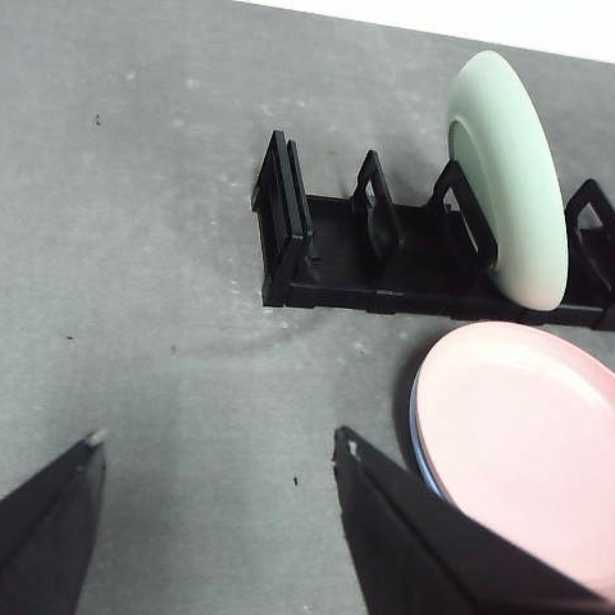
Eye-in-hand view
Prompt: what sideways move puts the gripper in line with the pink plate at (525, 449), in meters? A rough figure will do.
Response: Right: 0.22 m.

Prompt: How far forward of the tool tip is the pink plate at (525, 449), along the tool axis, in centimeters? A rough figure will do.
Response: Approx. 25 cm.

